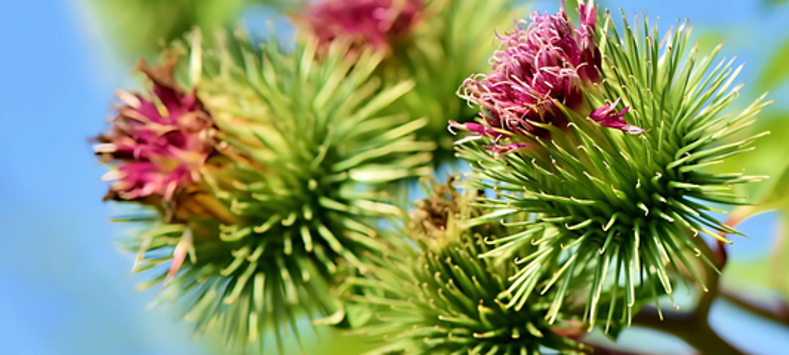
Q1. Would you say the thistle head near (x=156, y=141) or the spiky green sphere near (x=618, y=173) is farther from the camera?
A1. The thistle head

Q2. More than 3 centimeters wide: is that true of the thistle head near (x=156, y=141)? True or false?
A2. False

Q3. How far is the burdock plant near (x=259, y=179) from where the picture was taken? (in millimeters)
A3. 132 millimeters

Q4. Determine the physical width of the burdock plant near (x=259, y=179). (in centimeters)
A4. 4 centimeters

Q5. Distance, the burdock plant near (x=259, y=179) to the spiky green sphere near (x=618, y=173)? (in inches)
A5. 2 inches

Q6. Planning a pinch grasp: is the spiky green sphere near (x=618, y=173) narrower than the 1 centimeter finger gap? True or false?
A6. False

